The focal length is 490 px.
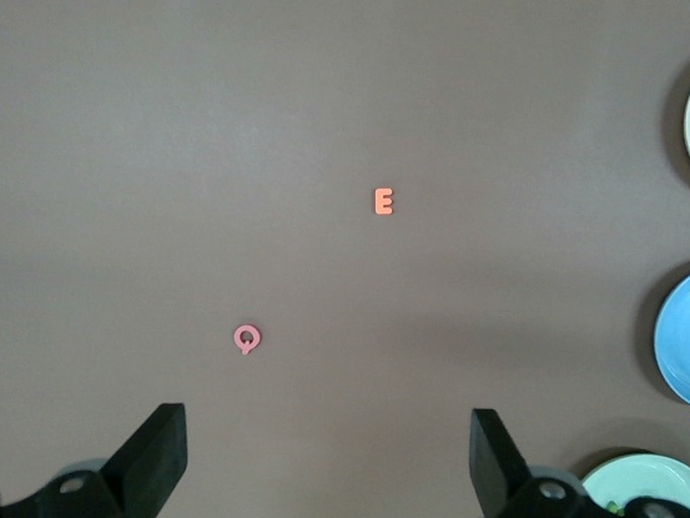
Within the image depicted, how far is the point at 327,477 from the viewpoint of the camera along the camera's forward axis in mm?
652

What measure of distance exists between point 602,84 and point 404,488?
22.78 inches

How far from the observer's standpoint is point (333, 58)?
58.6 cm

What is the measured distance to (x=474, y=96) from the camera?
1.919ft

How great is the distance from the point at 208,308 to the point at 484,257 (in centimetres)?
35.9

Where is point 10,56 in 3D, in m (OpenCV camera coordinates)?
(-0.413, -0.250, 0.599)

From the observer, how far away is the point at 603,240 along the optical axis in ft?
1.972

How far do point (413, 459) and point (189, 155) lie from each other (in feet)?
1.610

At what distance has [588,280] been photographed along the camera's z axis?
608 millimetres

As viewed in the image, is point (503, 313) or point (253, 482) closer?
point (503, 313)

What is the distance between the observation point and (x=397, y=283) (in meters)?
0.617

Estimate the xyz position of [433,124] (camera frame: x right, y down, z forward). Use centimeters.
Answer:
(11.0, -16.7, 59.1)

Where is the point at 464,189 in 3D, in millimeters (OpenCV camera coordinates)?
(150, -88, 599)

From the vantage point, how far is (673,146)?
1.915 feet

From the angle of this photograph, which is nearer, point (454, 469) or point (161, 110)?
point (161, 110)

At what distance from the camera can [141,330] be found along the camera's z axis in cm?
63.7

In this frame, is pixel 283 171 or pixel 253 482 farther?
pixel 253 482

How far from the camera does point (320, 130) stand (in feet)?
1.957

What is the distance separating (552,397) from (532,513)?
59.5cm

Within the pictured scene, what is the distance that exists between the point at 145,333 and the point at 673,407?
700 millimetres

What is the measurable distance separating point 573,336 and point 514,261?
0.126m
